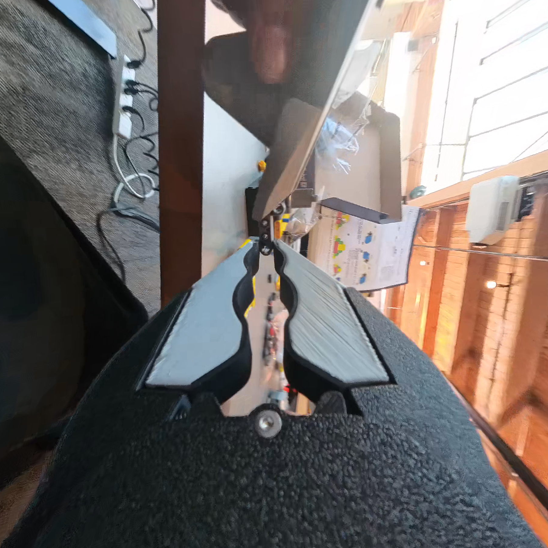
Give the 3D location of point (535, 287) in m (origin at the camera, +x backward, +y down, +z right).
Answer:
(-2.948, 0.140, 3.085)

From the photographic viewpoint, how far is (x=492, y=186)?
9.005 feet

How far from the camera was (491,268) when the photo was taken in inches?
157.17

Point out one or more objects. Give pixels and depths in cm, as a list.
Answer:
- beam [264, 235]: 14.3 cm
- instruction sheet [372, 254]: 78.2 cm

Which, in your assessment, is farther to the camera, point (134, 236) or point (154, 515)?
point (134, 236)

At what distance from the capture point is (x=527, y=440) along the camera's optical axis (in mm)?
3166

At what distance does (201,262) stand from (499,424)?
4.781 meters

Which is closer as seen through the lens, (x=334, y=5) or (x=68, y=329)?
(x=334, y=5)

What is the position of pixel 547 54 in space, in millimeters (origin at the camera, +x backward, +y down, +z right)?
(-4295, -3907, 4829)

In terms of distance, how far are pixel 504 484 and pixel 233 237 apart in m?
5.259

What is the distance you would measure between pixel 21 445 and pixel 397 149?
2.823 feet

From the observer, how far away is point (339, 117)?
0.440 m

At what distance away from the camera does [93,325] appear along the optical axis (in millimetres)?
201

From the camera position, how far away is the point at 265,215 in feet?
0.446

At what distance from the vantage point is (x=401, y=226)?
83.6 centimetres

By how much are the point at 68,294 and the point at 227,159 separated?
0.155 metres

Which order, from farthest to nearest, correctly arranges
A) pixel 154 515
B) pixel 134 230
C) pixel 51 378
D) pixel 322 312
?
pixel 134 230
pixel 51 378
pixel 322 312
pixel 154 515

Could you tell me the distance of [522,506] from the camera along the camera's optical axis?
3.188 metres
